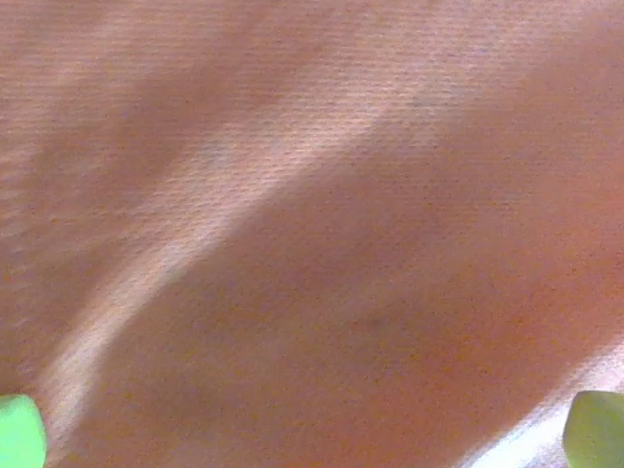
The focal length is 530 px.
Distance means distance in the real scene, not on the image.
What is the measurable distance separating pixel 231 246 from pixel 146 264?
0.016 metres

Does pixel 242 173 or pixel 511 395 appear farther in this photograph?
pixel 511 395

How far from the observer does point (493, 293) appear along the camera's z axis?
0.115 meters

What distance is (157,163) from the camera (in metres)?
0.091

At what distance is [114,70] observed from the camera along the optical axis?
85 millimetres

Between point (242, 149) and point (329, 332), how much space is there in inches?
1.67

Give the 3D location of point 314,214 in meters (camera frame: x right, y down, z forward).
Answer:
(0.000, -0.004, 0.100)

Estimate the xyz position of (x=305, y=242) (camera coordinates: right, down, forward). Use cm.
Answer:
(-0.1, 0.2, 10.2)

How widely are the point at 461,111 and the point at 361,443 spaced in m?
0.076

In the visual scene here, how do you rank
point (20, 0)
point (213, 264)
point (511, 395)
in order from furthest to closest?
point (511, 395), point (213, 264), point (20, 0)

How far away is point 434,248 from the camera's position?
108mm

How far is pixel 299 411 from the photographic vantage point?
11.5 cm

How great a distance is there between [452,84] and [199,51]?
4.6 cm

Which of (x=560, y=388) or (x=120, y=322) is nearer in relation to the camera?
(x=120, y=322)

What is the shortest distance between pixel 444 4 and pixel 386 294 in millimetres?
56

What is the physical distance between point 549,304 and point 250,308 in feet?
0.219

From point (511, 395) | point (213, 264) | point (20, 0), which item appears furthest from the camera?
point (511, 395)

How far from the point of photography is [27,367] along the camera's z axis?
99 millimetres

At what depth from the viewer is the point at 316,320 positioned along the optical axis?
0.108 metres

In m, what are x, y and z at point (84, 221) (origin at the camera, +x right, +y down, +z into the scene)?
(-0.041, -0.002, 0.092)

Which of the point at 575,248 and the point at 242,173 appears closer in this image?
the point at 242,173

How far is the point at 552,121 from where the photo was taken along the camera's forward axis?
0.104 m

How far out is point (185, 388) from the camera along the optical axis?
108mm
